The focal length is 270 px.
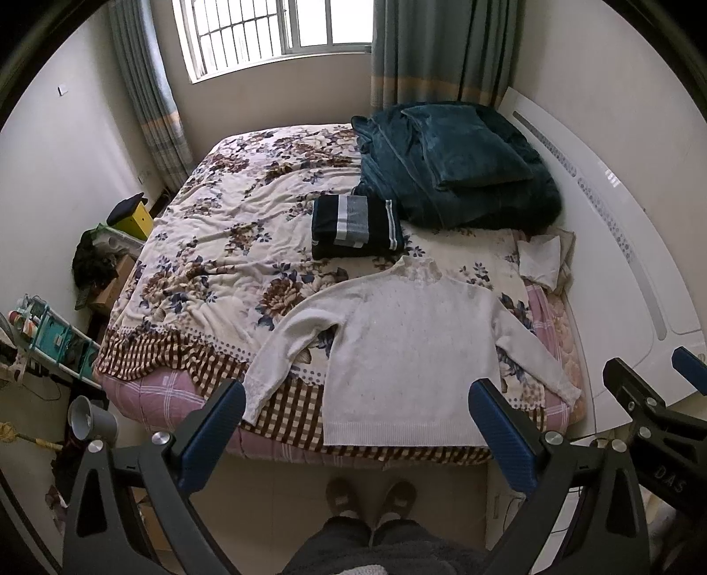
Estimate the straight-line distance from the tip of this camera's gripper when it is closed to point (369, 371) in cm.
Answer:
59.8

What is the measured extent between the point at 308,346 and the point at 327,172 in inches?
34.03

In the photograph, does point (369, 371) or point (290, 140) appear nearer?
point (369, 371)

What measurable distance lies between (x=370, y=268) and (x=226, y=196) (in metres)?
0.82

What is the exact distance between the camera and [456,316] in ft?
2.58

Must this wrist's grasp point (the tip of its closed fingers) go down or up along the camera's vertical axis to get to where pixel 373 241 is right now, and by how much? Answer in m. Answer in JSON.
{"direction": "up", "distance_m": 0.223}

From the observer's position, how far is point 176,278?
34.76 inches

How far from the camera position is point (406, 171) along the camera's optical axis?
3.282ft

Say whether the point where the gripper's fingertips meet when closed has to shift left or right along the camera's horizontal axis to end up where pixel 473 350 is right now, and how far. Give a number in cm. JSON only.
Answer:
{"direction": "right", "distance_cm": 34.8}

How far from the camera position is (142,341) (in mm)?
748

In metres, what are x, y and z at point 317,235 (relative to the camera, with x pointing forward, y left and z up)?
(0.859, 0.116, 0.206)

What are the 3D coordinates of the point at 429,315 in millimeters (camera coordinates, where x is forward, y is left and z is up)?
(796, -231, -52)

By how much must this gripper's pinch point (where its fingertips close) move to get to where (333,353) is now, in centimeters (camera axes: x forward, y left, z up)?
(60.5, 5.3, -11.7)

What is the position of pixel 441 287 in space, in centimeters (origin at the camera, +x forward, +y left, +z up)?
(86.2, -29.2, 3.7)

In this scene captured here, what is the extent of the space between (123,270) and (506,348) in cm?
214.3

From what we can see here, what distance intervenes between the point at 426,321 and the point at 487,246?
1.483ft

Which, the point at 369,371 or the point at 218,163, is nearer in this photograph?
the point at 369,371

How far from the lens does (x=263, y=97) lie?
1.53 m

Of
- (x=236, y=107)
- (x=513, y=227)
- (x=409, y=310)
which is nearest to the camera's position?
(x=409, y=310)

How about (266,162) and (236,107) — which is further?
(236,107)

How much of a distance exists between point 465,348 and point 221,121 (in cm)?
231.9

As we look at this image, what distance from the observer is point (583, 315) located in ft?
2.39

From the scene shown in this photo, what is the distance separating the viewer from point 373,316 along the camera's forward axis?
79.5cm

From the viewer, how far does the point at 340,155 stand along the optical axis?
127.0cm

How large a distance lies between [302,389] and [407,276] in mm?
491

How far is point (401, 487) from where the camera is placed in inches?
34.65

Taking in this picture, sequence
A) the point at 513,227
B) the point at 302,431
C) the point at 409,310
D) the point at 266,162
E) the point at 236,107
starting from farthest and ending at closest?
the point at 236,107 → the point at 266,162 → the point at 513,227 → the point at 409,310 → the point at 302,431
